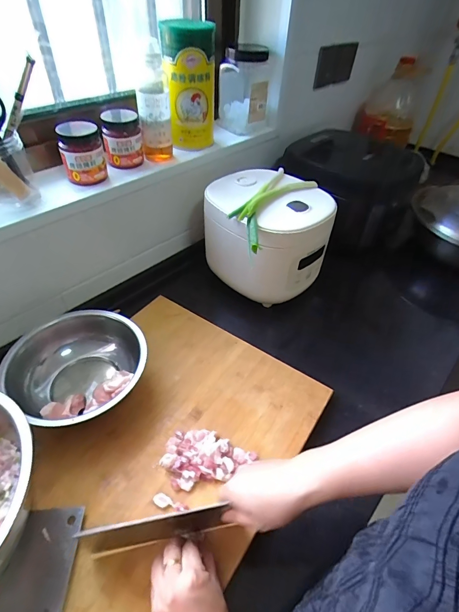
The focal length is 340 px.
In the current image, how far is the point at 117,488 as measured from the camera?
0.449 m

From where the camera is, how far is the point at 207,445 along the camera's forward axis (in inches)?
18.99

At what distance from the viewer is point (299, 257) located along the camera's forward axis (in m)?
0.614

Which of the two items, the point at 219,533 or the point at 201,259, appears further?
the point at 201,259

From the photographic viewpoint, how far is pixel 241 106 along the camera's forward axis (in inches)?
31.20

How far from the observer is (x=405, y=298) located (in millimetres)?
926

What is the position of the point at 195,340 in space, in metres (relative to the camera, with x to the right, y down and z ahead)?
(-0.063, 0.063, 0.636)

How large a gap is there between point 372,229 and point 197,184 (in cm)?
40.7

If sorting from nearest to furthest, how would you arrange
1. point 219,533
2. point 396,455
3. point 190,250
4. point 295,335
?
point 396,455 → point 219,533 → point 190,250 → point 295,335

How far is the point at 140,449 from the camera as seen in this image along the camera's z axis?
48.5 centimetres

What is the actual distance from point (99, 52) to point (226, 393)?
2.496ft

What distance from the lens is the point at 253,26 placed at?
79.1 cm

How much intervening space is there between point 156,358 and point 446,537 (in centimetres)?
48.9

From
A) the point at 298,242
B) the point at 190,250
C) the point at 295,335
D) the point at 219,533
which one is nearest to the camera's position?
the point at 219,533

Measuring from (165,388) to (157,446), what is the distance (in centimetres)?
9.2

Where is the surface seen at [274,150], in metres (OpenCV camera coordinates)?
(0.124, -0.427, 0.943)

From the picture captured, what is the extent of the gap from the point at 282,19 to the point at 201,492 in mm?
846

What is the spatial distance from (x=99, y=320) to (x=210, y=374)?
0.203m

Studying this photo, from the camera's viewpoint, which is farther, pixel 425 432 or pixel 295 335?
pixel 295 335

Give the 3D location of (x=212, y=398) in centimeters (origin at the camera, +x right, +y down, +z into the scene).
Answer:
(-2.7, 14.7, 54.7)

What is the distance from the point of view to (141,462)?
0.473 metres

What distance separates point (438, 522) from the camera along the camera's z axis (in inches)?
7.11

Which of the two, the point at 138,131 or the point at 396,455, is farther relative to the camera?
the point at 138,131
